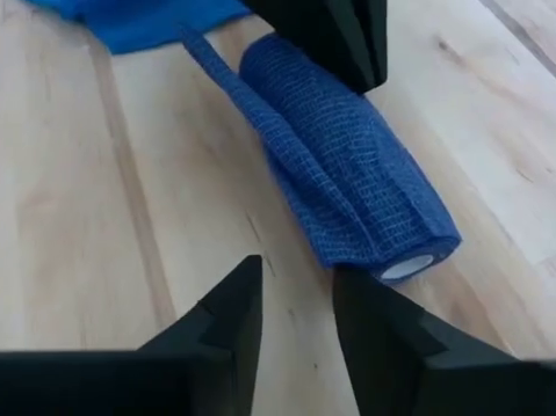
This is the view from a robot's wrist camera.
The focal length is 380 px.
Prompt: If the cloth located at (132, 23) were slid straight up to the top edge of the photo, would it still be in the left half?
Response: Yes

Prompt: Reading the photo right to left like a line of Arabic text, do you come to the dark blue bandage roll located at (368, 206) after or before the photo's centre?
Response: Before

